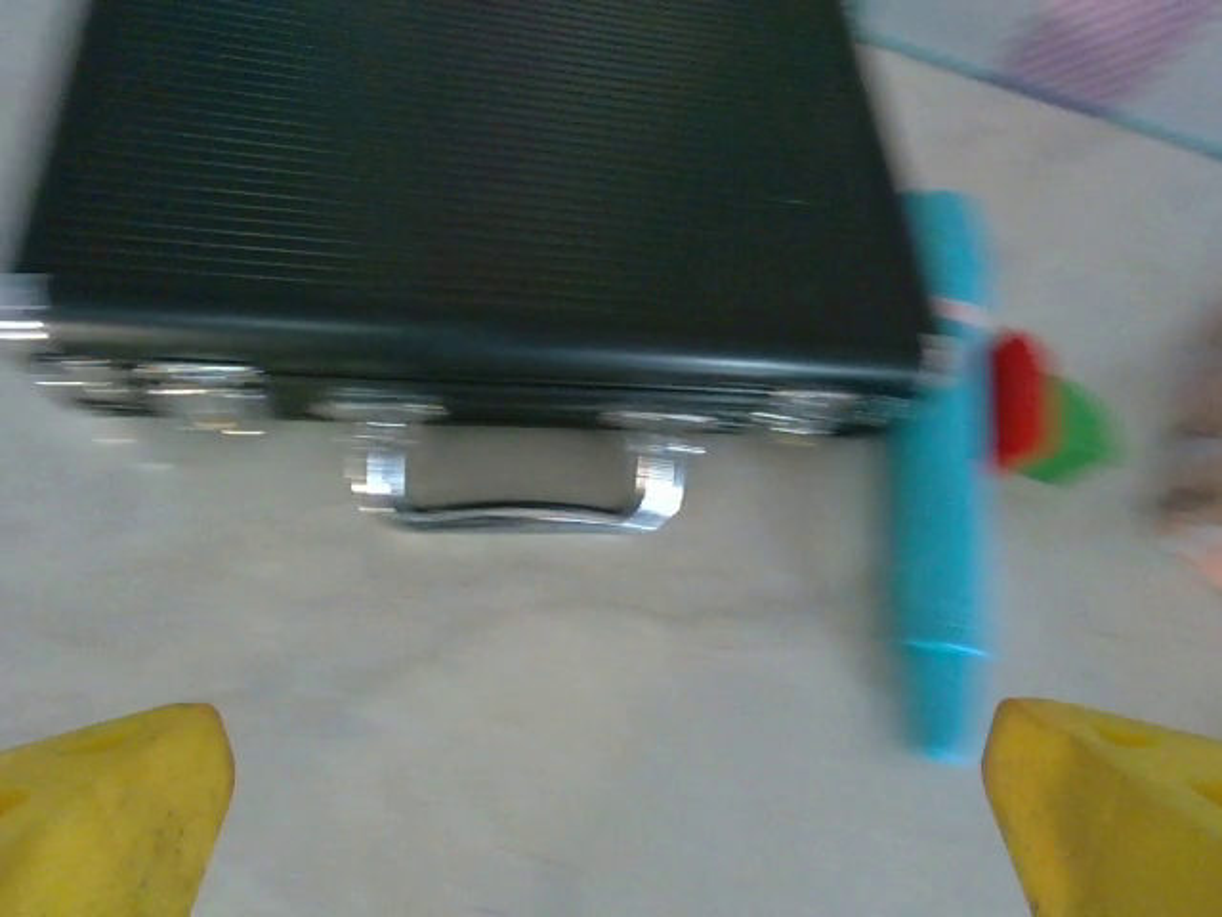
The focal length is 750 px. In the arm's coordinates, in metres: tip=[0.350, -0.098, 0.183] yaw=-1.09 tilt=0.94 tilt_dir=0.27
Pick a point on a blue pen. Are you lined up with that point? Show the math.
Blue pen: pixel (946, 497)
Where the gripper would land if it went straight down: (462, 792)
Offset right in the image: about 0.164 m
Offset up in the image: about 0.097 m
Image right, in the arm's axes = (cos(yaw), sin(yaw)) = (cos(-1.09), sin(-1.09)) = (0.462, -0.887)
Image up, in the arm's axes = (-sin(yaw), cos(yaw)) = (0.887, 0.462)
Move = offset right * image right + offset up * image up = 0.164 * (0.462, -0.887) + 0.097 * (0.887, 0.462) = (0.162, -0.101) m
Target = tip + move = (0.350, -0.098) + (0.162, -0.101) = (0.512, -0.199) m
Distance to move = sqrt(0.162^2 + (-0.101)^2) = 0.191 m
Lined up (within 0.02 m)? 0.191 >= 0.02, so no
